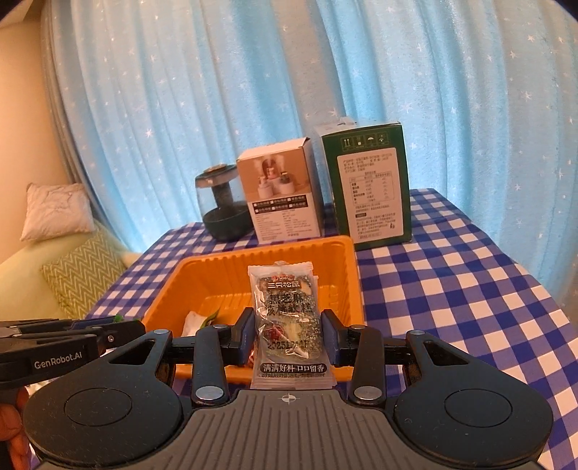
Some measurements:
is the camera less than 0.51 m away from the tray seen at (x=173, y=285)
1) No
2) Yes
2) Yes
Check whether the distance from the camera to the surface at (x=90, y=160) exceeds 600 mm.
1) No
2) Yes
2) Yes
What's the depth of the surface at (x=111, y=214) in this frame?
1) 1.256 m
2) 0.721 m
1) 1.256 m
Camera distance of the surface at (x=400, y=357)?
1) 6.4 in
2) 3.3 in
2) 3.3 in
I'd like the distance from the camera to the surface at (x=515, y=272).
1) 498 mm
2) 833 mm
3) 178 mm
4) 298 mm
4) 298 mm
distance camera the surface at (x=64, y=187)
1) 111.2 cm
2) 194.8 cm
1) 111.2 cm
